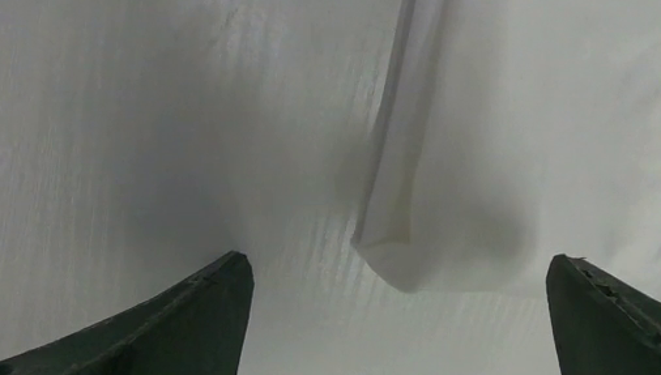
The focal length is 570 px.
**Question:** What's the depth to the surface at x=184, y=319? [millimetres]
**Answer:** ~105 millimetres

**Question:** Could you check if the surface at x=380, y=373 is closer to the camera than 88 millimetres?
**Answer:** no

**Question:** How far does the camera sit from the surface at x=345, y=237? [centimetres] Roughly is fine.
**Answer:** ~16 centimetres

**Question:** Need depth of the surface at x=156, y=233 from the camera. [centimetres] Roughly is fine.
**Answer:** ~15 centimetres

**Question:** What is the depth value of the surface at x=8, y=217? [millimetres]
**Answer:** ~137 millimetres

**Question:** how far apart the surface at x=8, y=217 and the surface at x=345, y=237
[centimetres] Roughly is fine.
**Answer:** ~8 centimetres

